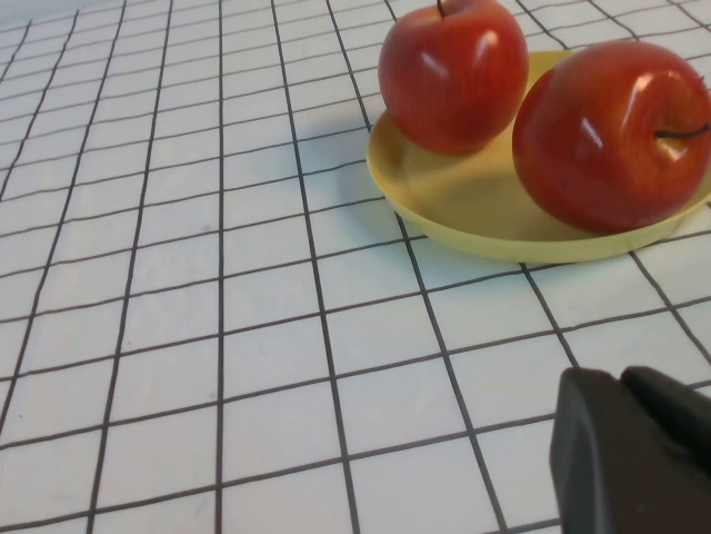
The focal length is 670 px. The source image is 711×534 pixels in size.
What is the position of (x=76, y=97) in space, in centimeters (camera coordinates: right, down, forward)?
(-21.0, -13.6, 51.7)

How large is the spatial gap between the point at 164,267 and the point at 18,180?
0.158 metres

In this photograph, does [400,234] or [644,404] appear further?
[400,234]

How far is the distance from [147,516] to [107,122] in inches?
12.58

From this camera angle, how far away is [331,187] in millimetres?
375

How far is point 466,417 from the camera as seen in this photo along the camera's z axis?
0.824 ft

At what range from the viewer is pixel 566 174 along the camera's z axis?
0.278 meters

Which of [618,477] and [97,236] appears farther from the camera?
[97,236]

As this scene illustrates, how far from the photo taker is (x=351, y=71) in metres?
0.475

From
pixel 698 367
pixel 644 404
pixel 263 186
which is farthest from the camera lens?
pixel 263 186

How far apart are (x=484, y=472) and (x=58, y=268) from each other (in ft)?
0.816

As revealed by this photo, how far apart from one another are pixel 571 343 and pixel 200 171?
0.245m

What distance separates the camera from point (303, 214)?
0.361m

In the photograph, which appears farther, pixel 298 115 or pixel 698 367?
pixel 298 115

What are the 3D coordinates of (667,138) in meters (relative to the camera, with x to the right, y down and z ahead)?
(0.124, -0.054, 0.265)

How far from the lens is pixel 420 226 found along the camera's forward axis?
1.040 ft

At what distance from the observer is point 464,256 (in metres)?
0.316

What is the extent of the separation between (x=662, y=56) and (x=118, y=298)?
0.267 meters

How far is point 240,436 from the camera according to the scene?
0.858 feet

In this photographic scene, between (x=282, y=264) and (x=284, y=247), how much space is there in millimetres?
13

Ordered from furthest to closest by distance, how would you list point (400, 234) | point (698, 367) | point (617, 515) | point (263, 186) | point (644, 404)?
point (263, 186) → point (400, 234) → point (698, 367) → point (644, 404) → point (617, 515)

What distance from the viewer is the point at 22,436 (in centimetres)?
27.9

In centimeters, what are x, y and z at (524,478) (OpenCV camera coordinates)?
(5.9, 6.9, 23.0)
